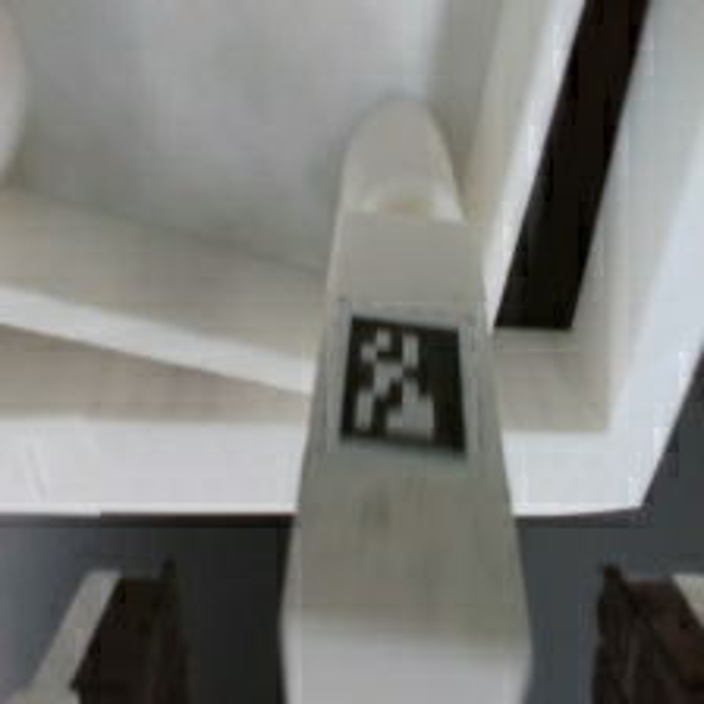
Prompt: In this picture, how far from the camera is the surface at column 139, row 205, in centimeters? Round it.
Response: 14 centimeters

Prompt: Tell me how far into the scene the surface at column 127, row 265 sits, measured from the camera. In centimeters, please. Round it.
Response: 14 centimeters

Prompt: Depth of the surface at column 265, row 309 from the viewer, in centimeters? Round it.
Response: 14 centimeters

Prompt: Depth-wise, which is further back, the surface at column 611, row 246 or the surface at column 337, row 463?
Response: The surface at column 611, row 246

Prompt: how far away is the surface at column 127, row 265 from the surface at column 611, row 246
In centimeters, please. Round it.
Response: 14 centimeters

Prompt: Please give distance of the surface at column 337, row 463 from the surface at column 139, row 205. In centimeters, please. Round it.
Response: 10 centimeters

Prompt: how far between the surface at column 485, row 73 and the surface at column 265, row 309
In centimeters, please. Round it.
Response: 7 centimeters

